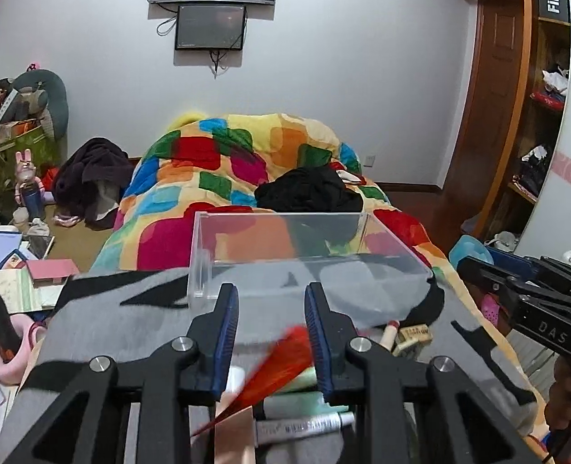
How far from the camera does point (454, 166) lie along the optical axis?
2124 millimetres

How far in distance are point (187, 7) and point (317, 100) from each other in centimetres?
104.7

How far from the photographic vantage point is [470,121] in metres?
1.849

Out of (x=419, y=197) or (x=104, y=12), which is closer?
(x=104, y=12)

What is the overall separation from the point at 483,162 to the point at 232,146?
1999mm

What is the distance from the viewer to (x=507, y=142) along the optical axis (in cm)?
102.8

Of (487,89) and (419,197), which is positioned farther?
(419,197)

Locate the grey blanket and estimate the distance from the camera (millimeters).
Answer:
(126, 336), 241 millimeters

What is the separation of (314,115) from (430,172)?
131.0 cm

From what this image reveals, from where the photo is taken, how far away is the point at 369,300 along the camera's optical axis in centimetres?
27.5

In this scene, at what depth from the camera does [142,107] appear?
145.5 cm

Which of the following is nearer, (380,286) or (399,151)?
(380,286)

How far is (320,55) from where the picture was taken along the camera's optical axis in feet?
5.064

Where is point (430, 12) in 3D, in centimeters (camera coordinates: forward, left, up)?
(143.9, -115.7, 167.0)

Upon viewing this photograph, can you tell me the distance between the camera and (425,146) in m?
2.151

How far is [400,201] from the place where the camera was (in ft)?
7.106

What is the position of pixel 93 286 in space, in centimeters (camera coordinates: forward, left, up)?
(29.4, 24.7, -7.3)

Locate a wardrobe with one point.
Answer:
(545, 109)

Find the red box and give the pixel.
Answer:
(272, 373)

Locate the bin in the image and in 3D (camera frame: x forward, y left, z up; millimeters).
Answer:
(282, 219), at (382, 4, 17)

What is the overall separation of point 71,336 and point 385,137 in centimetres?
224.0
